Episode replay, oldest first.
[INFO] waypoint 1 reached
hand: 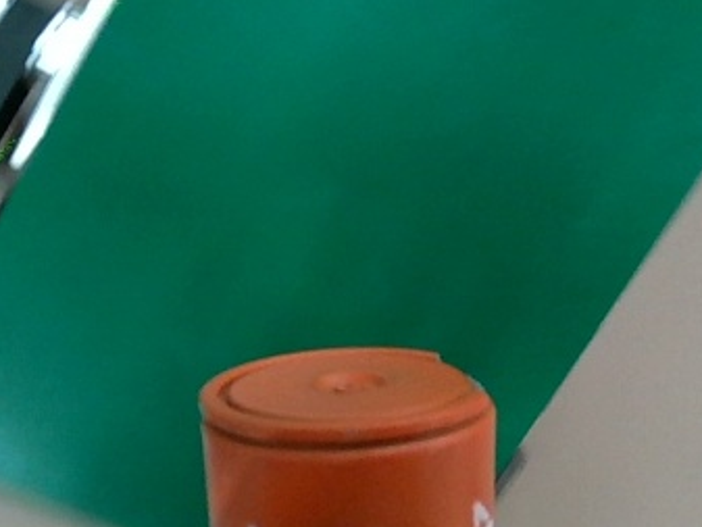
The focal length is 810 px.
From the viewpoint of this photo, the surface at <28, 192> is 19.7 centimeters away.
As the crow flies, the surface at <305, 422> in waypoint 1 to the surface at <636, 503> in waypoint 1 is 25.6 centimeters.
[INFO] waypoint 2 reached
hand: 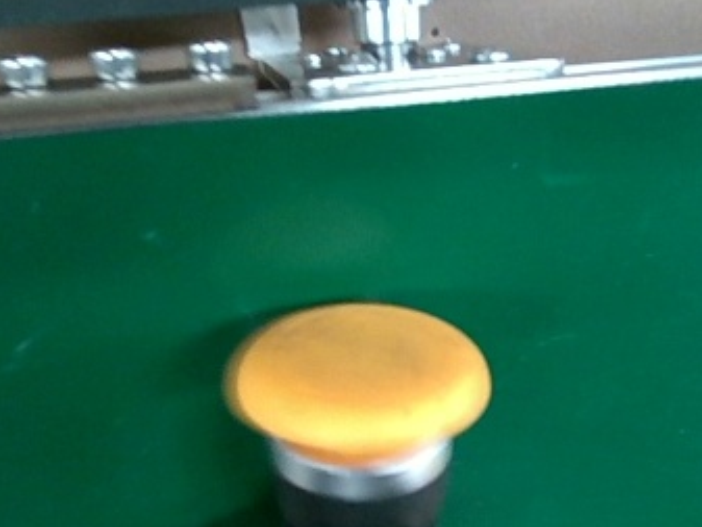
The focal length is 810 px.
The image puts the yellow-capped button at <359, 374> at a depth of 11.9 centimeters.
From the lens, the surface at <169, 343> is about 14.2 centimeters away.
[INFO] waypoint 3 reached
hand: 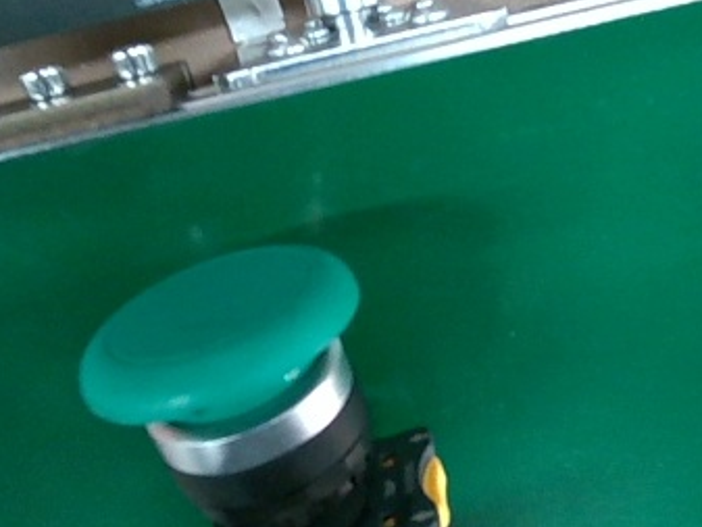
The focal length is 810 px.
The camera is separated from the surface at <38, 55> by 18.8 centimeters.
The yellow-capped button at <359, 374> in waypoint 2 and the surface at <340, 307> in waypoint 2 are 2.6 centimeters apart.
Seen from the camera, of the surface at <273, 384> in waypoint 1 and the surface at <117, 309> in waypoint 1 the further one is the surface at <117, 309> in waypoint 1.
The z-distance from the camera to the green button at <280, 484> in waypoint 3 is 10.5 centimeters.
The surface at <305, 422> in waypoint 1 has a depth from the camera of 11.2 centimeters.
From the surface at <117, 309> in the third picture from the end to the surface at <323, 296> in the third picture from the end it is 5.1 centimeters.
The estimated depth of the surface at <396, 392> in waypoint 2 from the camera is 11.5 centimeters.
